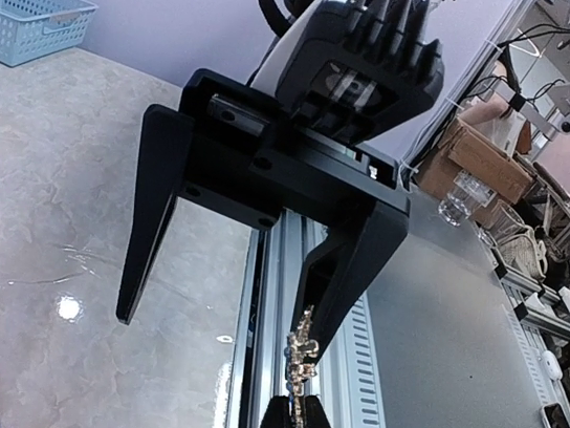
The brooch at x=303, y=366 is how far from the camera? Measure in cm.
9.5 centimetres
Which sits closer to the camera, the point at x=549, y=423 or the point at x=553, y=52, in this frame?
The point at x=549, y=423
Kindly provide the distance between the point at x=549, y=423 and the brooch at x=303, y=366. Measure in cm.
54.3 centimetres
For this image, determine the depth of the point at x=350, y=156. Measure in cm.
15.5 centimetres
what is distance of the point at x=43, y=352 to the camera
Measure in cm.
21.0 centimetres
